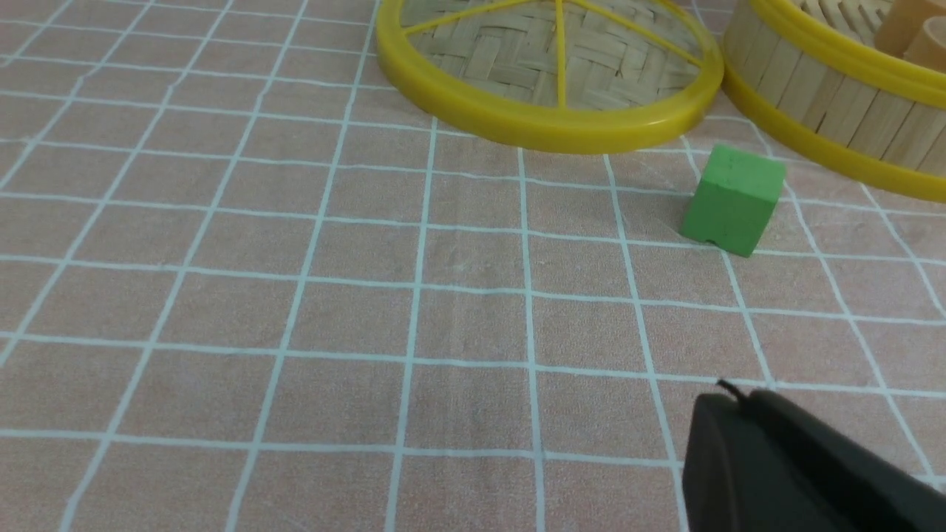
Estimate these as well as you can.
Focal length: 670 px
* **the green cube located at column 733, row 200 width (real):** 35 mm.
